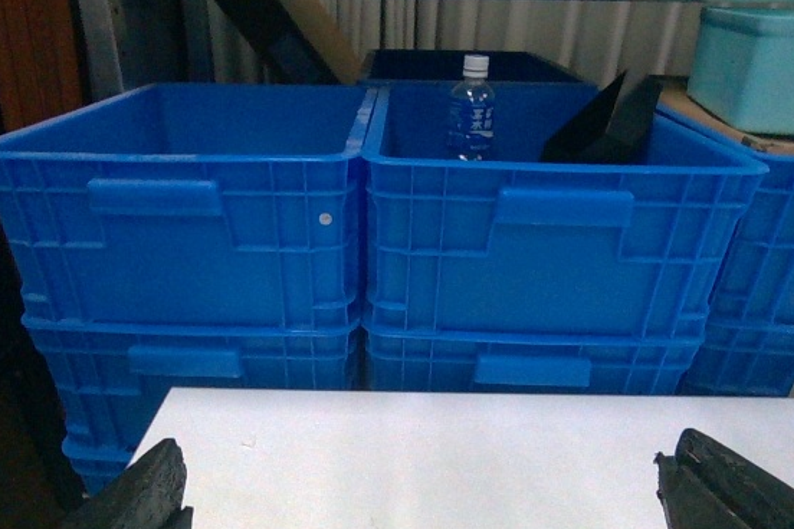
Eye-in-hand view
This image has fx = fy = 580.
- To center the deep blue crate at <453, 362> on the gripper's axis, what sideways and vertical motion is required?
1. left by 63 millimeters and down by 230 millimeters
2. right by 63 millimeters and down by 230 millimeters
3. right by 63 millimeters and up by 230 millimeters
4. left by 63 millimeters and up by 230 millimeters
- 2. right by 63 millimeters and down by 230 millimeters
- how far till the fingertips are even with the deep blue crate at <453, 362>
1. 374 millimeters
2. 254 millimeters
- 1. 374 millimeters
